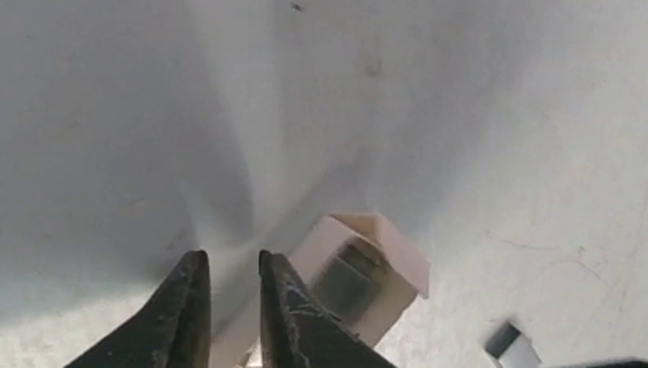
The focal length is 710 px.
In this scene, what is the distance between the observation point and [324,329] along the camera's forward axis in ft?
0.327

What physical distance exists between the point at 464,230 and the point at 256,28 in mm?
98

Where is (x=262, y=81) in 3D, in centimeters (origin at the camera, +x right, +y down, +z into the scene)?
(-1.2, -2.0, 13.8)

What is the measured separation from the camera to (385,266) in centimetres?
16.6

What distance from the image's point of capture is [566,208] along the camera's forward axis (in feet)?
0.761

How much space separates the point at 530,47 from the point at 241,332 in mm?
100

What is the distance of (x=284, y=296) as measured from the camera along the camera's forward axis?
0.113 m

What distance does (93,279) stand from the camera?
0.135m

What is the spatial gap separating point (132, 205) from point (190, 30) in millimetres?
35

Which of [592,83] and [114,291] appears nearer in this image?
[114,291]

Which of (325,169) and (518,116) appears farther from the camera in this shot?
(518,116)

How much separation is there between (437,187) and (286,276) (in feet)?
0.241

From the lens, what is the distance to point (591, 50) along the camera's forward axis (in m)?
0.201

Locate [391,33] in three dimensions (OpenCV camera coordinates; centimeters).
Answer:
(1.4, -3.2, 15.4)

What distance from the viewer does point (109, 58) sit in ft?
0.382

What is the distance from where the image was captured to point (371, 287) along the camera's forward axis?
0.170 meters

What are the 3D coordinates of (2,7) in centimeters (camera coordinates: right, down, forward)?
(-4.9, -2.7, 10.2)

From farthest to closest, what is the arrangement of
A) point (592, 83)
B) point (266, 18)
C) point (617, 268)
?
point (617, 268) > point (592, 83) > point (266, 18)

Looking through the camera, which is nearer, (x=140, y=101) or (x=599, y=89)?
(x=140, y=101)

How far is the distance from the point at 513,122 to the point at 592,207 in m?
0.064

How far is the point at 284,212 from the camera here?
15.8cm

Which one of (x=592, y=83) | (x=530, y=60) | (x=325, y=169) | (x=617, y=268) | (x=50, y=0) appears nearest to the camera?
(x=50, y=0)

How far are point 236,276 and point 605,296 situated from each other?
176 millimetres
